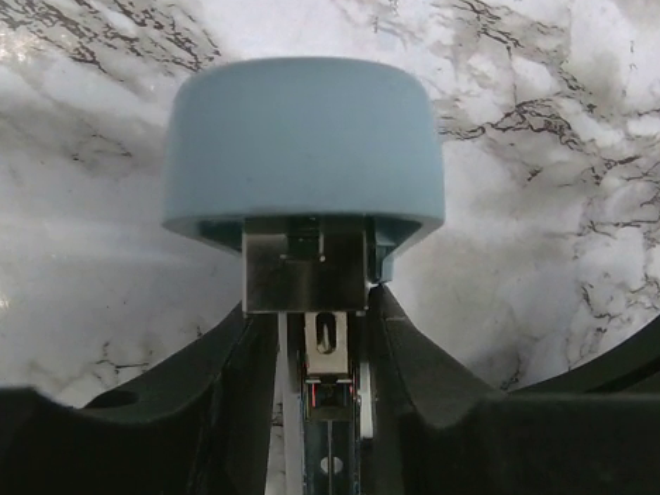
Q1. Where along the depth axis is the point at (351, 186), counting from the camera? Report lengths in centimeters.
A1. 8.8 centimeters

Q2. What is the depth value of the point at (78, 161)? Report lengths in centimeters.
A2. 13.7 centimeters

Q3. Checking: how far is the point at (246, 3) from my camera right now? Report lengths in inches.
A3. 5.7 inches

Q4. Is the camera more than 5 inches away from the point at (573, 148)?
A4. Yep

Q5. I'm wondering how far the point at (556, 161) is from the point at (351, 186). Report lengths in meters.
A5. 0.144 meters

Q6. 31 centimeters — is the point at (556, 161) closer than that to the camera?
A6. Yep

